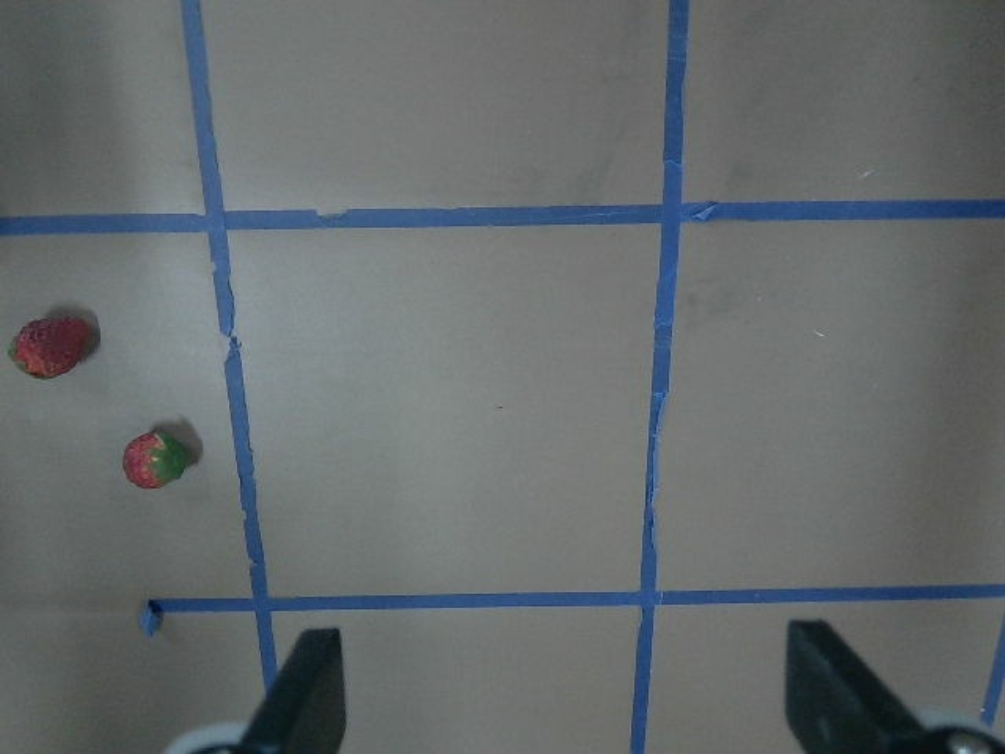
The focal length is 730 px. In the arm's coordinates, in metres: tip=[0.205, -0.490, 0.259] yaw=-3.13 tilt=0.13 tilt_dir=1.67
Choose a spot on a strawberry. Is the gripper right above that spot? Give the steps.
Strawberry: pixel (47, 349)
Where the gripper would land: (524, 375)
Error right in the picture ≈ -0.250 m
Error up in the picture ≈ 0.026 m
Picture right, in the arm's axes = (cos(yaw), sin(yaw)) = (cos(-3.13), sin(-3.13)) = (-1.000, -0.012)
Picture up, in the arm's axes = (-sin(yaw), cos(yaw)) = (0.012, -1.000)
Move = error right · picture right + error up · picture up = -0.250 · (-1.000, -0.012) + 0.026 · (0.012, -1.000) = (0.250, -0.023) m
New position = tip + move = (0.205, -0.490) + (0.250, -0.023) = (0.455, -0.513) m
Length of the move = √(0.250² + (-0.023)²) = 0.251 m
Lined up (within 0.02 m)? 0.251 ≥ 0.02, so no
